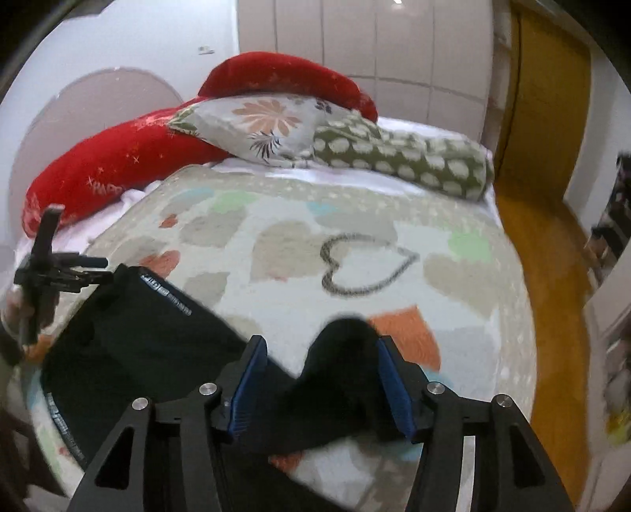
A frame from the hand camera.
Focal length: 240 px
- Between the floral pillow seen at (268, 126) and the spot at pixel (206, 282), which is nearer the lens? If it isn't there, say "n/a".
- The spot at pixel (206, 282).
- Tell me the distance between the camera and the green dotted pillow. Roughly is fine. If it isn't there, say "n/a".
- 43 centimeters.
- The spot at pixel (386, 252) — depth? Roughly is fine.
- 31 centimeters.
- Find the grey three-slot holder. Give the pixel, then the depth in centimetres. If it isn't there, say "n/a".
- n/a
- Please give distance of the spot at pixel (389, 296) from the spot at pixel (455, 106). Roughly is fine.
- 186 centimeters.
